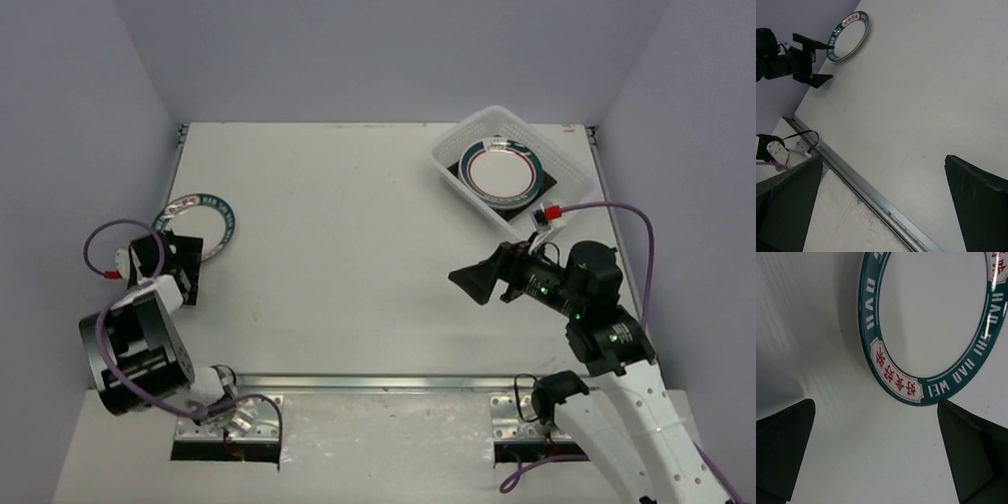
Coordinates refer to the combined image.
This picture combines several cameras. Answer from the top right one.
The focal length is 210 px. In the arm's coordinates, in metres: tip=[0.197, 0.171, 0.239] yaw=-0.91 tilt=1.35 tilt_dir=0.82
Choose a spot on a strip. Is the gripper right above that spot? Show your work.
Strip: at (867, 195)
Where the gripper would land: (972, 196)
Gap right in the picture ≈ -0.220 m
Gap up in the picture ≈ 0.020 m
Picture right, in the arm's axes = (cos(yaw), sin(yaw)) = (cos(-0.91), sin(-0.91)) = (0.614, -0.790)
Picture up, in the arm's axes = (-sin(yaw), cos(yaw)) = (0.790, 0.614)
Move = gap right × picture right + gap up × picture up = -0.220 × (0.614, -0.790) + 0.020 × (0.790, 0.614) = (-0.119, 0.186) m
Target = tip + move = (0.197, 0.171) + (-0.119, 0.186) = (0.078, 0.357) m
Length of the move = √((-0.119)² + 0.186²) = 0.221 m
Lined up (within 0.02 m)? 0.221 ≥ 0.02, so no
